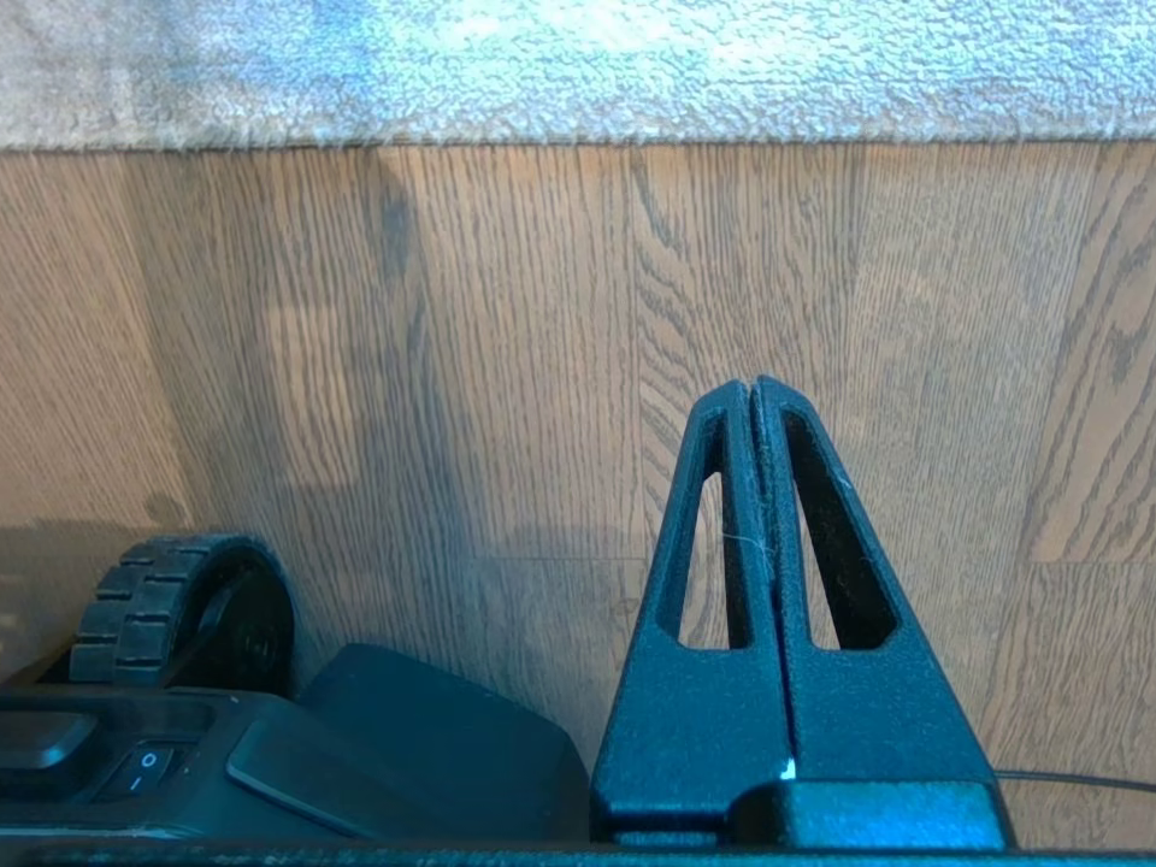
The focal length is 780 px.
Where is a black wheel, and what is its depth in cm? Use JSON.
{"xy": [189, 615], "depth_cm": 44.3}
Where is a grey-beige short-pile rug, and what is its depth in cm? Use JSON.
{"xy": [45, 74], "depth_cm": 39.5}
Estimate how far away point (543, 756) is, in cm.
52.3
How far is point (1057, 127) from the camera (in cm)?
39.7
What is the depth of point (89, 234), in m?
0.445
